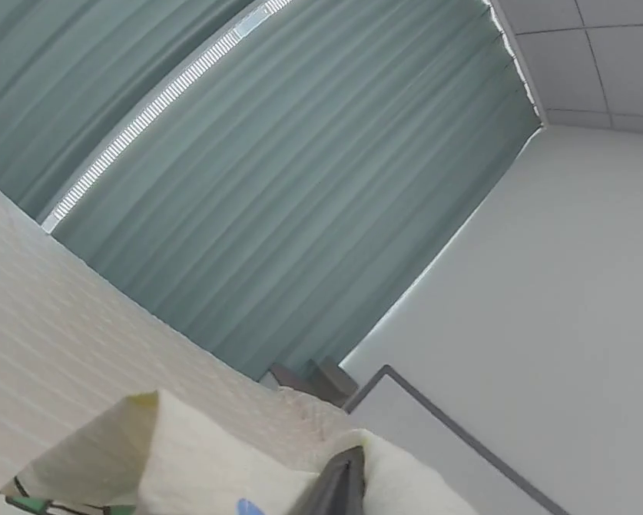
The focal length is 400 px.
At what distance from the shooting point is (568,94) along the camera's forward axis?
2186 mm

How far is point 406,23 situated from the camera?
75.11 inches

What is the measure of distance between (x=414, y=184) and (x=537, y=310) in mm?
990

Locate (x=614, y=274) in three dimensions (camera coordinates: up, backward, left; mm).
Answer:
(-87, -1607, -1398)

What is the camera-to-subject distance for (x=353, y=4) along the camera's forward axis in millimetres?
1761

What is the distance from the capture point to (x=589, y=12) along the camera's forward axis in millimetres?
1614

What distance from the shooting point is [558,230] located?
1974 mm

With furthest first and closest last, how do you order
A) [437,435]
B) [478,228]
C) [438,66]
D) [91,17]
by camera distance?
1. [478,228]
2. [438,66]
3. [437,435]
4. [91,17]

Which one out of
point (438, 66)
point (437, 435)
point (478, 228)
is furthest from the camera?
point (478, 228)

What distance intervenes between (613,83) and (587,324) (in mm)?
1457

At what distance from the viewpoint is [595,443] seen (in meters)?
1.24

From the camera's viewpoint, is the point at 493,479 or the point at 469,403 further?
the point at 469,403

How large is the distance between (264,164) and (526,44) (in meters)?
1.84

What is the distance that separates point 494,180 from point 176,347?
2.19 m

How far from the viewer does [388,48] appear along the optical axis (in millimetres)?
1914

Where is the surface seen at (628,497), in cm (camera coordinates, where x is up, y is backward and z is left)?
(-88.1, -104.3, -107.3)

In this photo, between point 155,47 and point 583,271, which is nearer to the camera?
point 155,47

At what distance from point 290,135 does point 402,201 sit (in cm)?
77.0

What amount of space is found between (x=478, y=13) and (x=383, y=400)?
233.1 cm

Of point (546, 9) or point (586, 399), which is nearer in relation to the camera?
point (586, 399)

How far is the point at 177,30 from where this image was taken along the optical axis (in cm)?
149.9

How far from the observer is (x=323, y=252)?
2150 mm

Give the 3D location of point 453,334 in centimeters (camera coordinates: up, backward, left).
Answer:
(-41.4, -201.6, -69.5)
